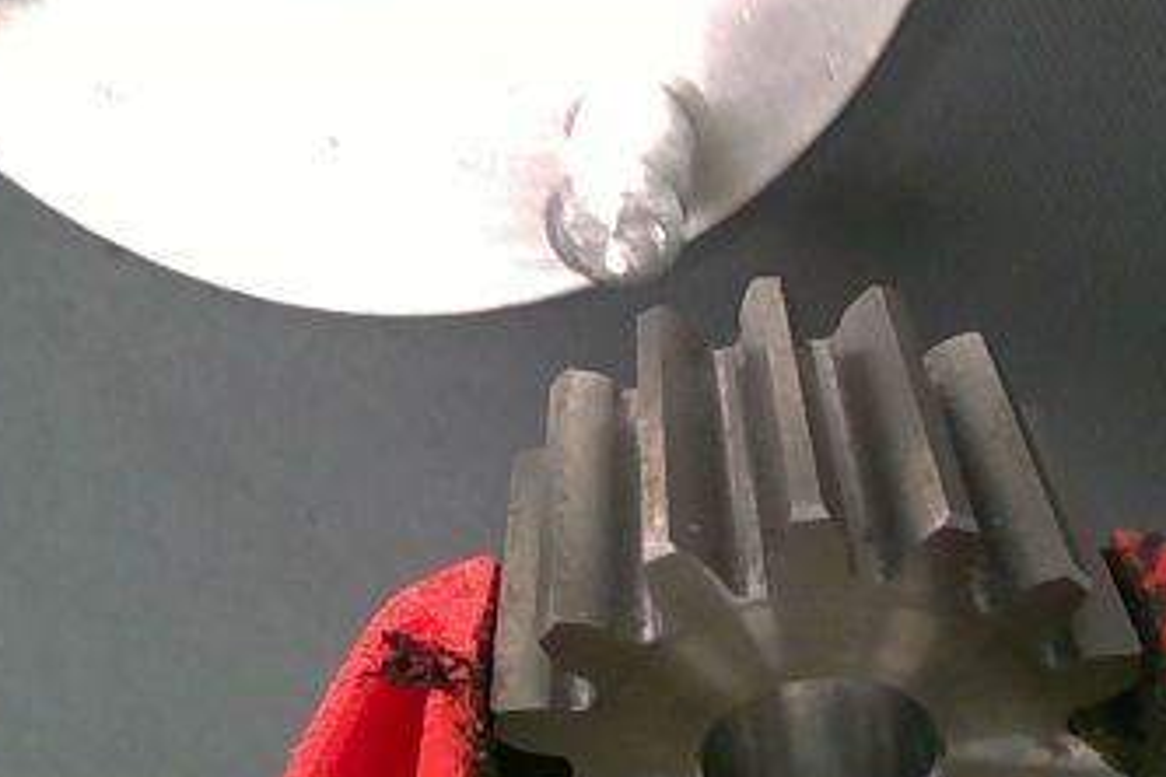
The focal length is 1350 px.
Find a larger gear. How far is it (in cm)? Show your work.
Position in the image: (810, 631)
Edge pixels: (505, 594), (1136, 651)
Size in the image = √((1136 - 505)² + (651 - 594)²) = 634 px
True size ≈ 4.0 cm
Depth = focal length · true size / size in the image = 1350 · 4.0 / 634 = 8.5 cm
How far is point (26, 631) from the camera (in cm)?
21.3
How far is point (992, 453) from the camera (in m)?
0.09
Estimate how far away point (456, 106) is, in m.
0.16
